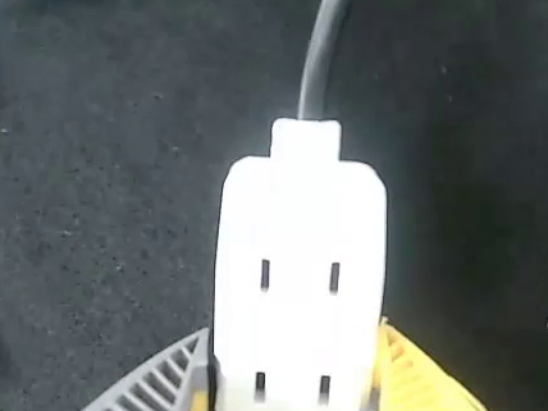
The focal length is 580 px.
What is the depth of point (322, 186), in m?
0.106
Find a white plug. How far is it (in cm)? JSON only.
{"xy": [302, 223], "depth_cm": 10.7}
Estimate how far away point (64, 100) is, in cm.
15.5
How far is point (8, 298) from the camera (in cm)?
16.0
